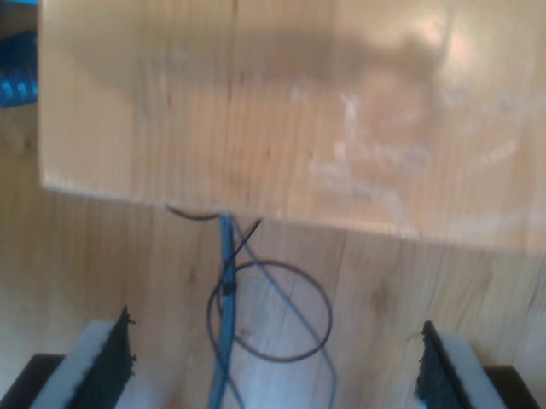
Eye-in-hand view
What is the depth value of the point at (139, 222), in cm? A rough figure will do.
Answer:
about 33 centimeters
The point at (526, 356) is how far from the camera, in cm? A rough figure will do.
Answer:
about 33 centimeters
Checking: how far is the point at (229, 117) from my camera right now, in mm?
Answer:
about 243 millimeters
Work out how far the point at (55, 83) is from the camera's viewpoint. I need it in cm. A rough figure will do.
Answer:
about 24 centimeters
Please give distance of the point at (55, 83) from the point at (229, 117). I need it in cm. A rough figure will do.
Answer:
about 8 centimeters
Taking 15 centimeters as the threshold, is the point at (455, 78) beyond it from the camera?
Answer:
yes
